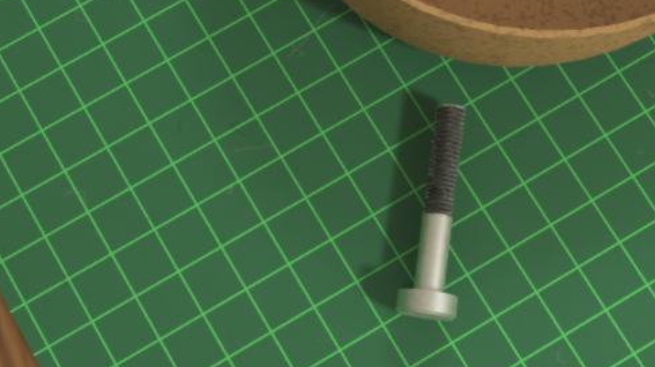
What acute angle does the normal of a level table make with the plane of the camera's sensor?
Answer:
78°
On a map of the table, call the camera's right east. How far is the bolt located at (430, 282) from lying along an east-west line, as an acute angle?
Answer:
82°
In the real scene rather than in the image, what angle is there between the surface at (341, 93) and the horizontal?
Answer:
0°
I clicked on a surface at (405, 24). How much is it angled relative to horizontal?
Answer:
85°
